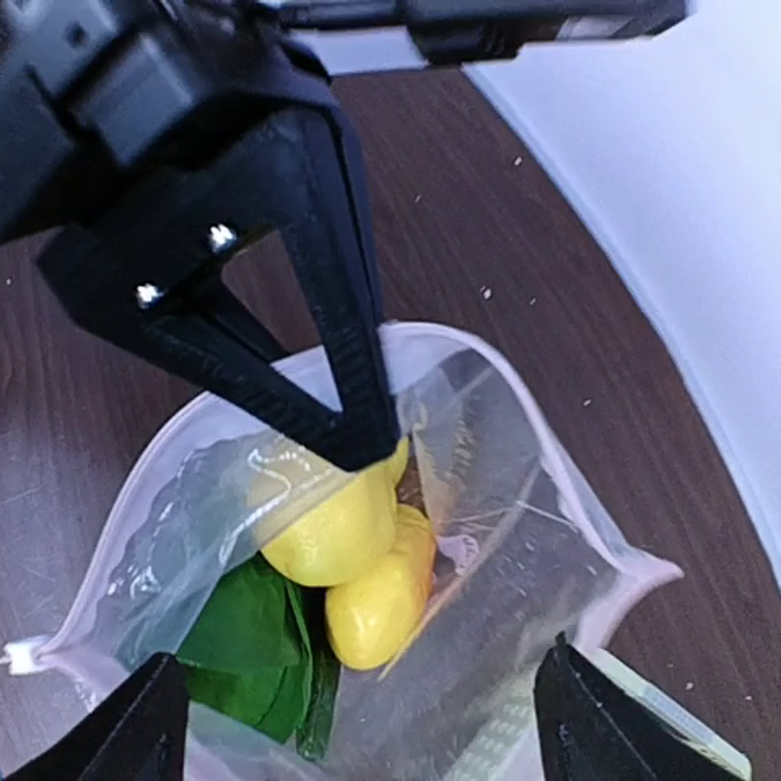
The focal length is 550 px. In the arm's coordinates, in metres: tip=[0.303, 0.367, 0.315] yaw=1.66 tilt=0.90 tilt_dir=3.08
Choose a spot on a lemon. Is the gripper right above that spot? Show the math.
Lemon: at (373, 610)
Going straight down, the gripper lands at: (287, 657)
Offset right in the picture ≈ 0.033 m
Offset up in the picture ≈ 0.024 m
Picture right, in the arm's axes = (cos(yaw), sin(yaw)) = (cos(1.66), sin(1.66)) = (-0.089, 0.996)
Picture up, in the arm's axes = (-sin(yaw), cos(yaw)) = (-0.996, -0.089)
Move = offset right × picture right + offset up × picture up = 0.033 × (-0.089, 0.996) + 0.024 × (-0.996, -0.089) = (-0.027, 0.031) m
Target = tip + move = (0.303, 0.367) + (-0.027, 0.031) = (0.276, 0.398) m
Length of the move = √((-0.027)² + 0.031²) = 0.041 m
Lined up (within 0.02 m)? 0.041 ≥ 0.02, so no
